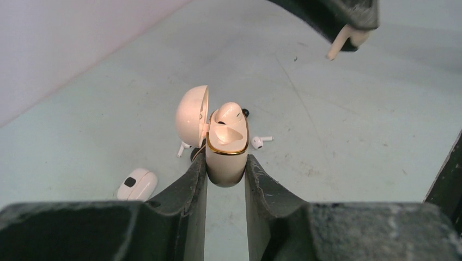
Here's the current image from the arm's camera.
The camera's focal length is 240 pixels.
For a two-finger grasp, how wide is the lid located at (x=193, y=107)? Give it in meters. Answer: Approx. 0.015 meters.
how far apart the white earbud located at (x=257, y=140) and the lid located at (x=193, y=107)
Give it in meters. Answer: Approx. 0.218 meters.
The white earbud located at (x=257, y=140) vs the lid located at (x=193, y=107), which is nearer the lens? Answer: The lid.
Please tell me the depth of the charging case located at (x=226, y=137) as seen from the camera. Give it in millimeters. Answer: Approx. 120 millimeters.
